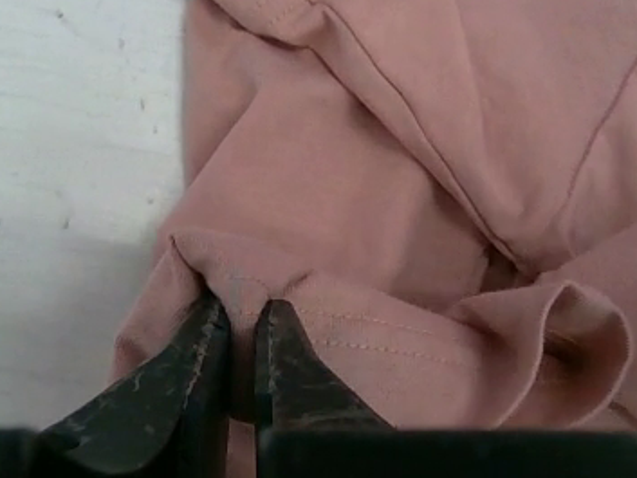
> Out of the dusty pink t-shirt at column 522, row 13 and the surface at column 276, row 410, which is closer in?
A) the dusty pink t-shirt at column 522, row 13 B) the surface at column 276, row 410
B) the surface at column 276, row 410
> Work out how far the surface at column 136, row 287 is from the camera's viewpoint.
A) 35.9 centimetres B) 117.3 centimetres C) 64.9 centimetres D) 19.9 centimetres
D) 19.9 centimetres
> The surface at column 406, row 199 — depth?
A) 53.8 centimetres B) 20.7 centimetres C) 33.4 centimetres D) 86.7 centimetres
B) 20.7 centimetres
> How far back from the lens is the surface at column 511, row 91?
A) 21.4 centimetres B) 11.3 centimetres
A) 21.4 centimetres
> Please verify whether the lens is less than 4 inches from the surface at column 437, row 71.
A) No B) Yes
A) No
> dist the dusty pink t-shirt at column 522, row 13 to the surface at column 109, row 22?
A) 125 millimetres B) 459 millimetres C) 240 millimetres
A) 125 millimetres
